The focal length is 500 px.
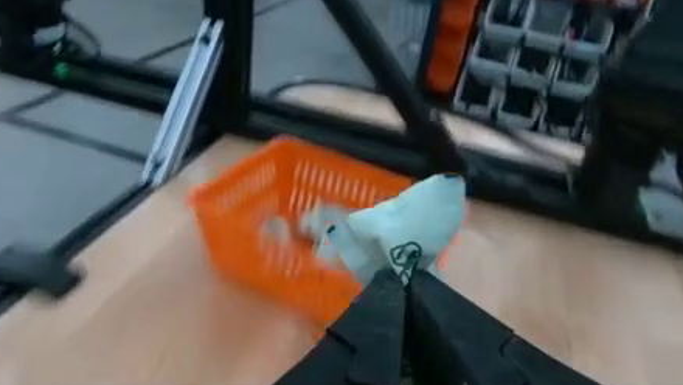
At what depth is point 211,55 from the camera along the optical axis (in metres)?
0.439

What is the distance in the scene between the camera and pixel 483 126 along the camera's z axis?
0.581m

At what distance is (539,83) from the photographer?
196.8 cm

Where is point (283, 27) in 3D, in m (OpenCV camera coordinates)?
(-0.388, -1.102, 3.391)

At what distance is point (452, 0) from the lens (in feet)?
7.282

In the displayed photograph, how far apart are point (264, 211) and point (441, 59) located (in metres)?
2.136

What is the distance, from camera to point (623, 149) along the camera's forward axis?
401 mm

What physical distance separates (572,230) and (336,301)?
0.815ft

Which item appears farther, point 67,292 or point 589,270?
point 589,270

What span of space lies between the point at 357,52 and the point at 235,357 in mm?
265

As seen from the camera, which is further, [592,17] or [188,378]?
[592,17]

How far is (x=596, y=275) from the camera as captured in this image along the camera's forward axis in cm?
38.1

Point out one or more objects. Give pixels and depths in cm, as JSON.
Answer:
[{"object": "bin", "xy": [280, 210], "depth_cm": 38.2}, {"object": "packet", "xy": [415, 221], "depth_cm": 11.6}]

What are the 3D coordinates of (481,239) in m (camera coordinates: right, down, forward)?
(0.113, 0.038, 0.401)

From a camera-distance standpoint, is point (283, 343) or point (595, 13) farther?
point (595, 13)

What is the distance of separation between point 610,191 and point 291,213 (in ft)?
0.879

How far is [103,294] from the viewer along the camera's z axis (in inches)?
11.98

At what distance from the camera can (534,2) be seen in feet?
6.218
